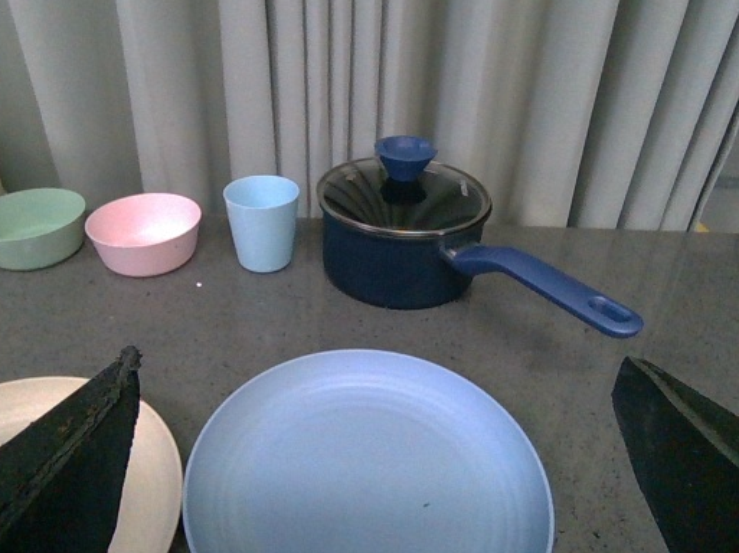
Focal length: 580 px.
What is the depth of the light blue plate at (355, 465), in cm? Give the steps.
Physical size ≈ 22.2 cm
Opposite edges: (187, 467), (542, 467)
Apparent size = 542 - 187 = 355 px
Distance from the camera = focal length · physical size / apparent size = 580 · 22.2 / 355 = 36.3 cm
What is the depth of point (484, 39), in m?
0.593
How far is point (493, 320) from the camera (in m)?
0.537
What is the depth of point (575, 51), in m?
0.583
